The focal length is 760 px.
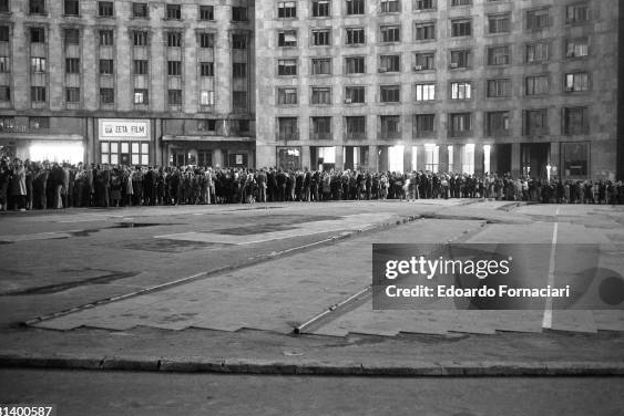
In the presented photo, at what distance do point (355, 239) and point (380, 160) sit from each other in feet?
176

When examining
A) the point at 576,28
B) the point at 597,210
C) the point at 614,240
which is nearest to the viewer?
the point at 614,240

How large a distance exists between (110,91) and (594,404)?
221 feet

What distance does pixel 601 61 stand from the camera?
202ft

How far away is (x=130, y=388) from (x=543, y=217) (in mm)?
26203

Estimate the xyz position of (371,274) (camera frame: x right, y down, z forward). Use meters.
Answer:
(1.01, 1.13, 12.85)

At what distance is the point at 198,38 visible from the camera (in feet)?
232

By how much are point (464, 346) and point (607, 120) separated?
59.1 metres

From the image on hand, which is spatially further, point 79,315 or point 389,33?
point 389,33

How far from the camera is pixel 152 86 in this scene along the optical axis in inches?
2744

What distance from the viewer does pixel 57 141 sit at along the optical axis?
223ft

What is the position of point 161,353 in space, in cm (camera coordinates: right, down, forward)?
(-145, 140, 733)

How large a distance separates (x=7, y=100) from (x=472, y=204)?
148 ft

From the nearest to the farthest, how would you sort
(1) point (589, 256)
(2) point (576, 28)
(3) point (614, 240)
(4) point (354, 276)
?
(4) point (354, 276)
(1) point (589, 256)
(3) point (614, 240)
(2) point (576, 28)

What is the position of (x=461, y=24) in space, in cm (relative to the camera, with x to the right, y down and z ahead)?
(1348, -1653, 6837)

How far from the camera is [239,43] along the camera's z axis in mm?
72859

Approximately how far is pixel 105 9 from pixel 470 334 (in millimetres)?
66698

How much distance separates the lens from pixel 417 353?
24.6ft

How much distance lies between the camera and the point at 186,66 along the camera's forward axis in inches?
2778

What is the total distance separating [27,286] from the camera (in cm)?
1140

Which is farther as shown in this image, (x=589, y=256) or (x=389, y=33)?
(x=389, y=33)

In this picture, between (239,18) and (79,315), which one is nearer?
(79,315)

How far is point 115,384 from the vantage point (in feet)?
21.3
